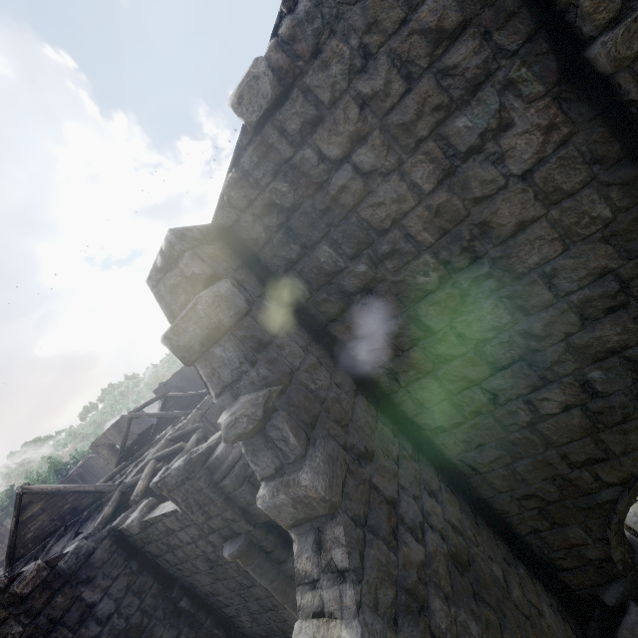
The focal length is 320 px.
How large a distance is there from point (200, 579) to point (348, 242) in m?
10.2

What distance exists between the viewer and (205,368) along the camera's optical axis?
3637mm

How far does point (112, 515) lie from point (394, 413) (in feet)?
63.7

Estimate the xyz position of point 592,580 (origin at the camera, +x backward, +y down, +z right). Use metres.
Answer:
(-5.21, 4.27, 4.47)

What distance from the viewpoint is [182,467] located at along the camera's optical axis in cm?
628

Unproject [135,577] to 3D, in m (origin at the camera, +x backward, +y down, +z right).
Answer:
(-8.81, 7.15, -5.08)

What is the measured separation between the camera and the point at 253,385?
3344 mm

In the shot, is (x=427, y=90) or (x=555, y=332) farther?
(x=555, y=332)

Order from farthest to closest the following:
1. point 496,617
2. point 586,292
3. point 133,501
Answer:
point 133,501, point 496,617, point 586,292

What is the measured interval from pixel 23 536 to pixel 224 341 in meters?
23.9

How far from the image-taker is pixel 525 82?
3.02m

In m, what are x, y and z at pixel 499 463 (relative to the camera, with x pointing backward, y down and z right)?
(-4.77, 2.15, 2.71)

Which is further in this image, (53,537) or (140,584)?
(53,537)

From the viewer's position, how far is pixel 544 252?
11.6ft

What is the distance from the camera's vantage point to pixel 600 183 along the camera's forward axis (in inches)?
125

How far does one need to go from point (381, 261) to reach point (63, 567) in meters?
10.7

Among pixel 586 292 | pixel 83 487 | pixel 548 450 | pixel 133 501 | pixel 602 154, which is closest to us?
pixel 602 154

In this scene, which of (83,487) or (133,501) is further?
(83,487)

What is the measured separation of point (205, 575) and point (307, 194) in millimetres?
10181

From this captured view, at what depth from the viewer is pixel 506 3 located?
285 cm

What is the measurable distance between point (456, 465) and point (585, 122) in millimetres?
4607

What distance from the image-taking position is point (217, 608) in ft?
30.6

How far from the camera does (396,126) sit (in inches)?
135
